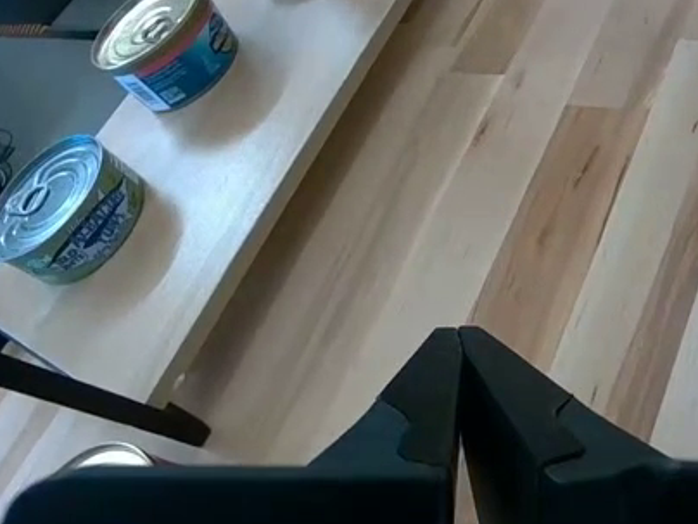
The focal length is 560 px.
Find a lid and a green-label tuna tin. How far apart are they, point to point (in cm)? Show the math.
Lid: pixel (144, 21), depth ≈ 35.6 cm
Green-label tuna tin: pixel (68, 208), depth ≈ 30.0 cm
Gap in the image plane ≈ 12.5 cm
Depth gap = 35.6 - 30.0 = 5.6 cm
Straight-line distance = sqrt(gap in the image plane^2 + depth gap^2) = sqrt(12.5^2 + 5.6^2) = 13.7 cm
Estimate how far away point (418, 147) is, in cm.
32.5
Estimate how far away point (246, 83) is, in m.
0.350
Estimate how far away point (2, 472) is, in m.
0.330
